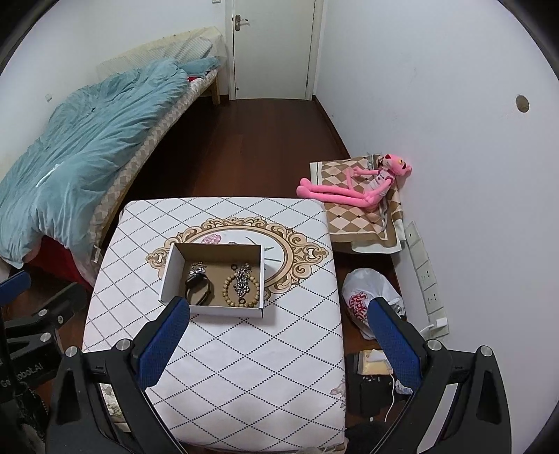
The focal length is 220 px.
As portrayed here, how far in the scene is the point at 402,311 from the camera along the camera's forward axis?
657 millimetres

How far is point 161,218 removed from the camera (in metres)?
0.506

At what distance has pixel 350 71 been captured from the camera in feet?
3.509

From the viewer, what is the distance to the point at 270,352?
34.6cm

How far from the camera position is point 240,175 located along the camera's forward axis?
1.290 meters

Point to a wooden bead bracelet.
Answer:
[229, 292]

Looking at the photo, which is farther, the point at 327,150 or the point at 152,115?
the point at 327,150

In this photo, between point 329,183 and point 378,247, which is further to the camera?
point 329,183

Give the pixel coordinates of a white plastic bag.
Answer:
[367, 297]

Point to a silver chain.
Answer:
[242,279]

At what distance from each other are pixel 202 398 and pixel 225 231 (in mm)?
363

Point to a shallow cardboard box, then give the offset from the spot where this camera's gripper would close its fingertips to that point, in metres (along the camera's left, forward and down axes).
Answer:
(167, 271), offset (0.202, 0.222, 0.025)

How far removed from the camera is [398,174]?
0.733 meters

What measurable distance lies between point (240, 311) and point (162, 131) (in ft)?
3.230

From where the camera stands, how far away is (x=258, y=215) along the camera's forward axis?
1.712 feet

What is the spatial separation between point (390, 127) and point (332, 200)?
1.490 feet

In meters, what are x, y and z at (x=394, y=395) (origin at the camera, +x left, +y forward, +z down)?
(-0.451, 0.574, 0.616)

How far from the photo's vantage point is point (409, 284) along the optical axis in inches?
28.56

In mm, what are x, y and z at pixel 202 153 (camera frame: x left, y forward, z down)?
(554, 1426, -614)

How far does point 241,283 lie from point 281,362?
171 millimetres

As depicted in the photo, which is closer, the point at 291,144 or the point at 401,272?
the point at 401,272

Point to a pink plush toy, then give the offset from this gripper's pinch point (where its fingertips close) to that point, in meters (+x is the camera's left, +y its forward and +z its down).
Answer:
[353,190], offset (-0.325, 0.752, -0.238)

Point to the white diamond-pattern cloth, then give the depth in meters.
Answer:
[245,367], 0.328 meters
